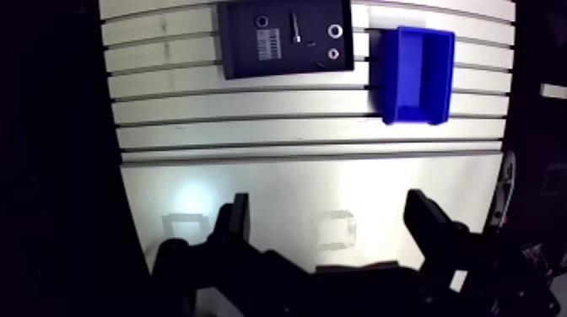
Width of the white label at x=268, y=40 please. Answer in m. 0.038 meters
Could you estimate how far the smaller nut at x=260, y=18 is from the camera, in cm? 48.0 centimeters
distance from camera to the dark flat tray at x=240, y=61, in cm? 51.4 centimeters
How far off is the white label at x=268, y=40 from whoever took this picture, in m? 0.500 meters
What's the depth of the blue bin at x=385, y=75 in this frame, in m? 0.513 meters
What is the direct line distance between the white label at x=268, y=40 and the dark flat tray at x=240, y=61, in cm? 5.9 centimeters
